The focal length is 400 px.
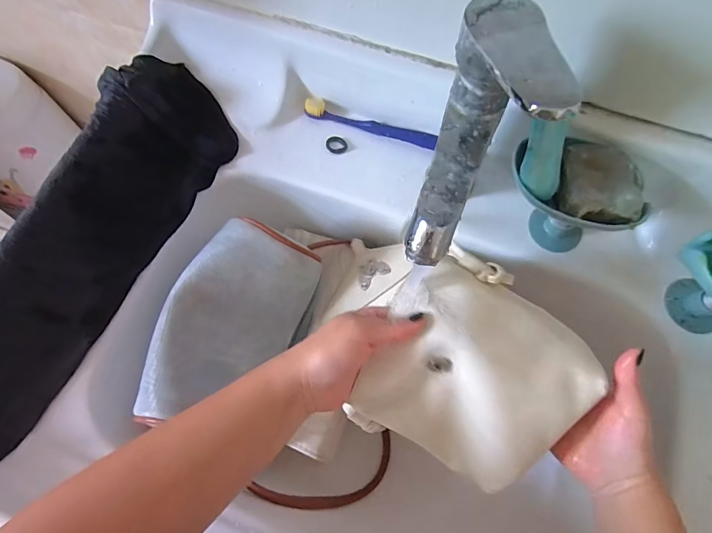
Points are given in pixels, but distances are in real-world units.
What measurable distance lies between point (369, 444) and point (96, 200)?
0.356 m

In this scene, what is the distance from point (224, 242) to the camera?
1.212 feet

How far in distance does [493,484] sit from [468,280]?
15.9cm

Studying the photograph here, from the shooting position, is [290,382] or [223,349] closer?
[290,382]

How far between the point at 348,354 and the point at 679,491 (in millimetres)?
295

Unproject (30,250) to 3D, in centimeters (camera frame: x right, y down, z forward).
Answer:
(-27.4, -1.3, 34.0)

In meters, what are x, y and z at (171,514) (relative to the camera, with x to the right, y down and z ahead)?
(-0.101, 0.136, 0.221)

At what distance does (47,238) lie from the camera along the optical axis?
13.63 inches

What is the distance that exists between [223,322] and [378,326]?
16.5 cm

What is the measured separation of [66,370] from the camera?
0.345 metres

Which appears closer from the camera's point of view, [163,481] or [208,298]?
[163,481]

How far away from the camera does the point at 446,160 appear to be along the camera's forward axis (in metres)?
0.269

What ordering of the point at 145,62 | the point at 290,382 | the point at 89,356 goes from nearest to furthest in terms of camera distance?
the point at 290,382
the point at 89,356
the point at 145,62

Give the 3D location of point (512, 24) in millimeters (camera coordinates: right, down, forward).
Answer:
(87, -134, 223)

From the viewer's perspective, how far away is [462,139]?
0.894 ft

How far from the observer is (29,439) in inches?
12.82

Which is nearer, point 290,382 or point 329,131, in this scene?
point 290,382

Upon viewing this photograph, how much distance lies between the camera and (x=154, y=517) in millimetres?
215

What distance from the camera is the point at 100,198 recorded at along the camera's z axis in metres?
0.367

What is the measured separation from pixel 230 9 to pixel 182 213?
194 millimetres

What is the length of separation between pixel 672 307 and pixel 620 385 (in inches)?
5.28

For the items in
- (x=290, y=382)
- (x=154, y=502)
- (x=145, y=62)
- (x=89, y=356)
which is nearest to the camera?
(x=154, y=502)

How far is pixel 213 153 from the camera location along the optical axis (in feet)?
1.351
